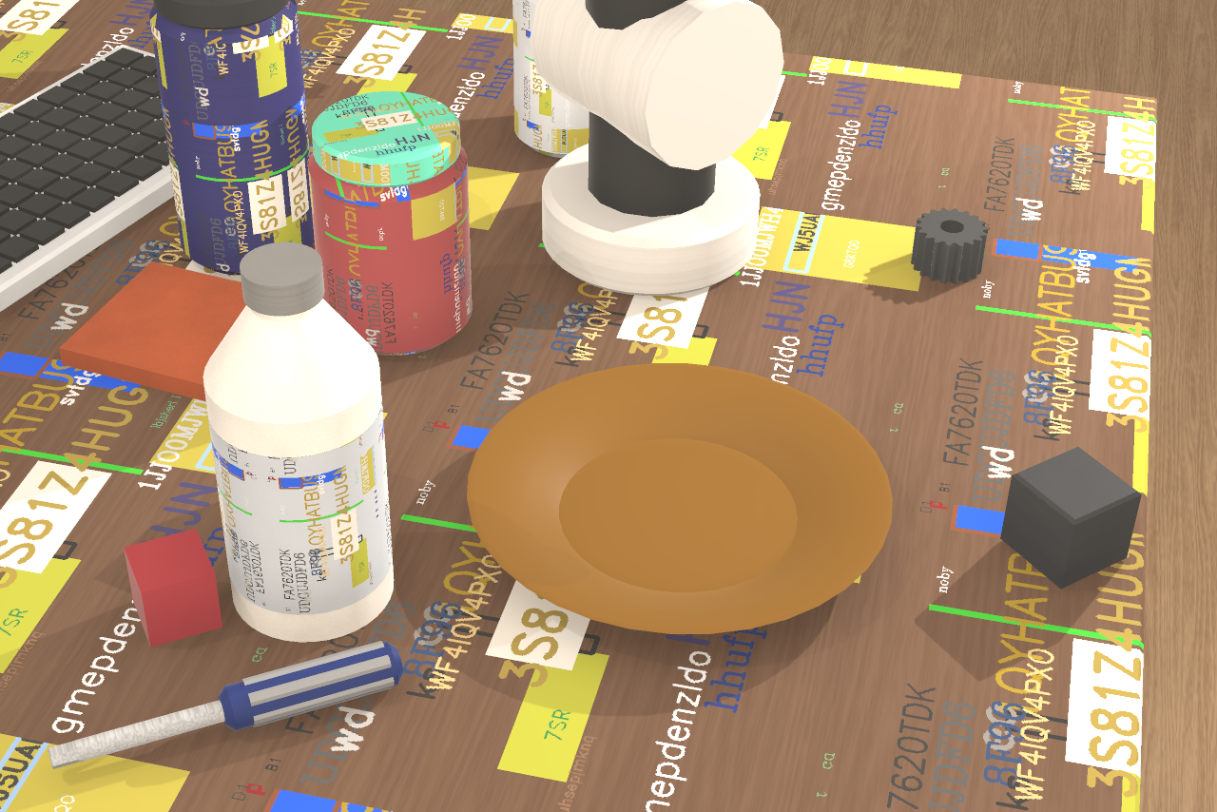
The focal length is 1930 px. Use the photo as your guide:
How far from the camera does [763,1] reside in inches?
117.53

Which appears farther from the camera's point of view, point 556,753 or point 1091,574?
point 1091,574

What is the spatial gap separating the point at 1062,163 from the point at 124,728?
0.635 metres

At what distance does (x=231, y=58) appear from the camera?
91.2cm

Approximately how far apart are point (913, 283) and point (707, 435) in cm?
17.7

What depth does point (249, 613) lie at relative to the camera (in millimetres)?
780

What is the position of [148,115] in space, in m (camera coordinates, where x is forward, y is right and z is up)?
(1.094, -0.261, 0.165)

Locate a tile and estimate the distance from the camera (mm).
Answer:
[159,330], 934 mm

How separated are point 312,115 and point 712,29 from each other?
313 mm

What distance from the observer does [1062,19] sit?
2.952 metres

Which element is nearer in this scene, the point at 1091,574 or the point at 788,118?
the point at 1091,574

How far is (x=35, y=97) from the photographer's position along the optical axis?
1111 mm

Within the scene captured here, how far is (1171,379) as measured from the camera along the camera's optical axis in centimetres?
220.5

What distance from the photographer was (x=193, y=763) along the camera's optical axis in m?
0.725

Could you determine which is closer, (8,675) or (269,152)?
(8,675)

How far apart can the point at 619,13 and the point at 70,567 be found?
35.7 centimetres

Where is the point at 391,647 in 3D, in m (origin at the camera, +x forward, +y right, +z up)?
(0.751, -0.084, -0.094)

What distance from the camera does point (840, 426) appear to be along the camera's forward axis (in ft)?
2.852

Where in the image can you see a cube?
(173, 587)
